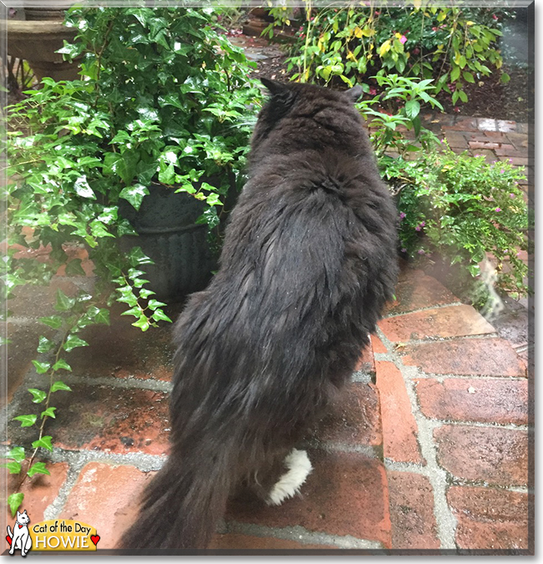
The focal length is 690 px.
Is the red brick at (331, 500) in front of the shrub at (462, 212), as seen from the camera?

Yes.

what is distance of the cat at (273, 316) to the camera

About 75.1 cm.

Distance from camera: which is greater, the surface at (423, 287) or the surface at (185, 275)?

The surface at (423, 287).

